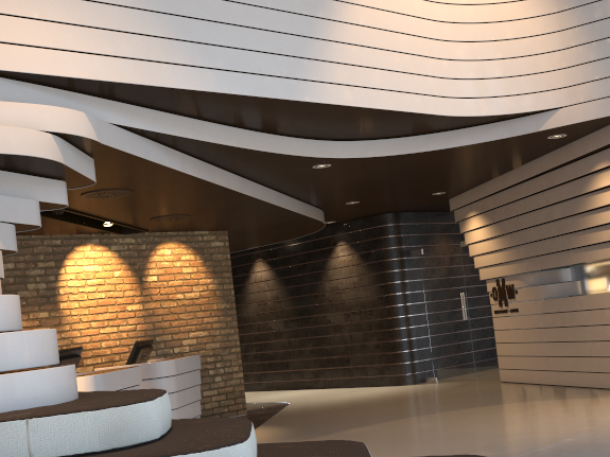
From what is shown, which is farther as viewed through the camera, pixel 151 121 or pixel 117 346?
pixel 117 346

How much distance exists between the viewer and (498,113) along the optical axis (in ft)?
28.9

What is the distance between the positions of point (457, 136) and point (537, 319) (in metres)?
3.48

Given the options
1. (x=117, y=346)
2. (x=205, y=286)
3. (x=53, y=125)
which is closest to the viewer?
(x=53, y=125)

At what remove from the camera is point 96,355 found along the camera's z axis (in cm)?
1149

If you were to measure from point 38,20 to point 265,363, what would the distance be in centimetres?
1136

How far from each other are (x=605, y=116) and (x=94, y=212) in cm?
520

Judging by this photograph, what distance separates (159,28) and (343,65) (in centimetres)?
174

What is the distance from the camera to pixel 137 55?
654 centimetres

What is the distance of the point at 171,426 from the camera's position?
4.39m

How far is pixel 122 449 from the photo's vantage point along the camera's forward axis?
3706mm

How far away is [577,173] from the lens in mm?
9865

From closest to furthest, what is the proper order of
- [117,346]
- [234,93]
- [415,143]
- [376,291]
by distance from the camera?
[234,93] < [415,143] < [117,346] < [376,291]

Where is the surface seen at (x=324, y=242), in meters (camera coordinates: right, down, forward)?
(0.32, 0.23, 15.55)

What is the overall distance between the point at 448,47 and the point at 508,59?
62 cm

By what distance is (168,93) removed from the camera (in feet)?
22.5

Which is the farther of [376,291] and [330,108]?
[376,291]

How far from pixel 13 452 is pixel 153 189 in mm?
5339

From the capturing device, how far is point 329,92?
766 cm

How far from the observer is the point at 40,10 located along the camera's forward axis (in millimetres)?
6130

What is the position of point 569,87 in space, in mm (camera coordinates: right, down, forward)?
(2485, -1328, 8696)

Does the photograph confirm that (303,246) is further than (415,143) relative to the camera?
Yes

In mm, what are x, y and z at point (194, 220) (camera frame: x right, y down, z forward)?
(-1320, -97, 11424)
